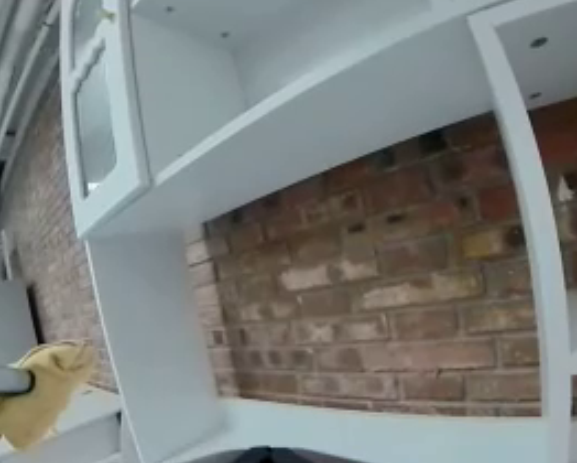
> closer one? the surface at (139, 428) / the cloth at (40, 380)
Going with the cloth at (40, 380).
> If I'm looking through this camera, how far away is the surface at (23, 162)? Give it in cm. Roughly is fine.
Its depth is about 206cm.
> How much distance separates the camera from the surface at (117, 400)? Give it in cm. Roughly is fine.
Somewhere near 115cm.
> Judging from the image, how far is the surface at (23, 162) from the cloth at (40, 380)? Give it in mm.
It's about 2553mm.
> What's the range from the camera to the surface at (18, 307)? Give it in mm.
Depth: 1861mm.
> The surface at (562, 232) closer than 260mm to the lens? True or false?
False.
